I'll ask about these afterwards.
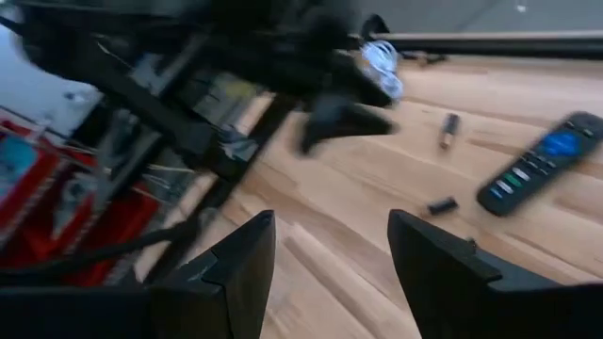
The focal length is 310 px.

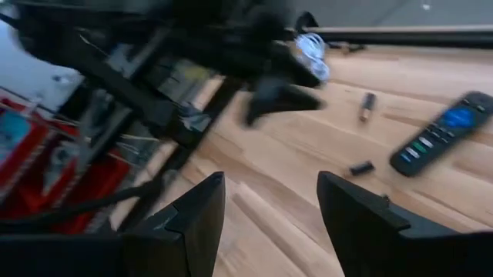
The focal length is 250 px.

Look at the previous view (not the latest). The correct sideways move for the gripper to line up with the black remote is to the right.
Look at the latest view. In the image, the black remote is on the right.
